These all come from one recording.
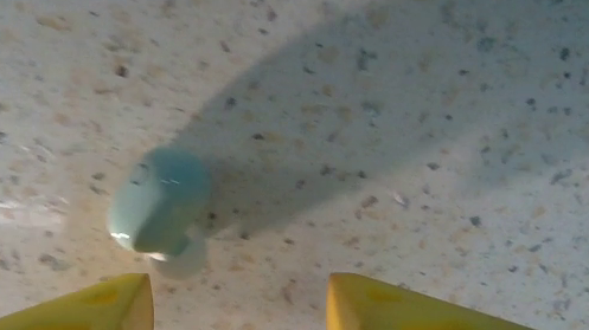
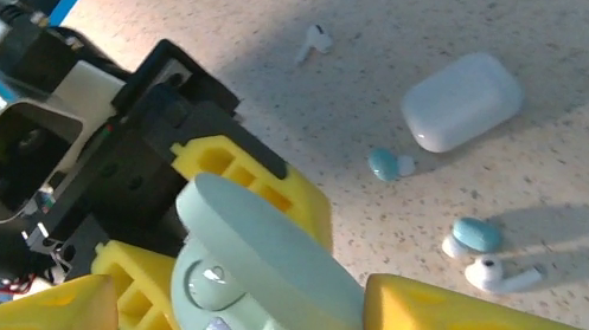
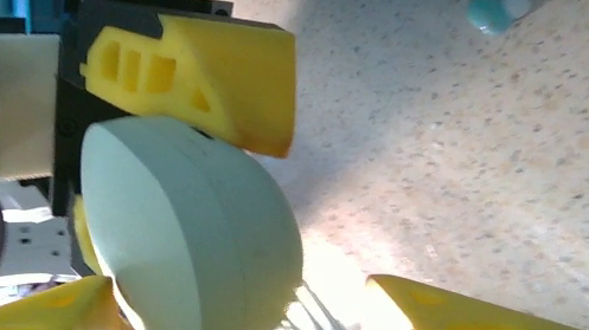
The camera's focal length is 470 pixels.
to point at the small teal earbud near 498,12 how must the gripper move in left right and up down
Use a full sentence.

The end effector points straight at the small teal earbud near 498,12 after shifting 117mm to the right and 27mm up.

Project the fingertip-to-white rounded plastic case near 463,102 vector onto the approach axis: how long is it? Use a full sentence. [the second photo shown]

Along the tool axis, the white rounded plastic case near 463,102 sits beyond the tool tip by 164mm.

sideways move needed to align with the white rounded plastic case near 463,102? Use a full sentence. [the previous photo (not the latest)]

Laterally, the white rounded plastic case near 463,102 lies away from the gripper tips by 123mm to the right.

